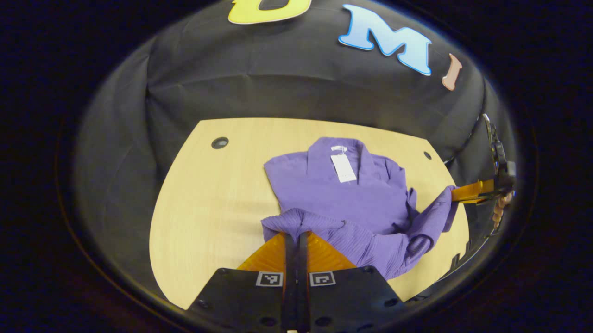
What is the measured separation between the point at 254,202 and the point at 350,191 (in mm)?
246

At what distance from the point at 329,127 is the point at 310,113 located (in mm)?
115

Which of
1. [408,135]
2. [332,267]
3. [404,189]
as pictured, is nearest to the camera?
[332,267]

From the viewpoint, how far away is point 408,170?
452 mm

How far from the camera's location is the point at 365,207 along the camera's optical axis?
0.339 m

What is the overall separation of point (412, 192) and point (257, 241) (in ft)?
1.562

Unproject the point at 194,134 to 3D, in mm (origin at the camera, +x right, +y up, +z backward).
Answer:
(-407, 153, -467)

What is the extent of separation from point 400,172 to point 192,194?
0.647m

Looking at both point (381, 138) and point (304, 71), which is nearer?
point (304, 71)

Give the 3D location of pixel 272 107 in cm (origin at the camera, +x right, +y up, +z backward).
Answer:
(-10.4, 29.5, -56.9)

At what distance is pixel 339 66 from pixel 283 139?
1.253ft

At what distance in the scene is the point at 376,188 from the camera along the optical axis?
1.247 ft

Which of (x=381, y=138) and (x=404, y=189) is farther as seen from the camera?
(x=381, y=138)

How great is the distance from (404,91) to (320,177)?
58.1 cm

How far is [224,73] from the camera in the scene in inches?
16.77

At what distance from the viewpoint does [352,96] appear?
19.57 inches

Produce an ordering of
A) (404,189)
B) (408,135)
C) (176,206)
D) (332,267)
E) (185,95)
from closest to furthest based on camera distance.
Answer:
(332,267) → (176,206) → (404,189) → (185,95) → (408,135)

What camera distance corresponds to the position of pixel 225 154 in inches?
16.56

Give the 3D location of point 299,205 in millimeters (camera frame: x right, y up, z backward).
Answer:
(5, -95, -323)

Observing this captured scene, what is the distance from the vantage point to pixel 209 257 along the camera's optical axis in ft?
0.733

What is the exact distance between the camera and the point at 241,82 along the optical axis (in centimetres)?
47.0

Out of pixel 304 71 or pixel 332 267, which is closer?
pixel 332 267

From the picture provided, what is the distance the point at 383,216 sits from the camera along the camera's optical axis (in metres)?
0.318
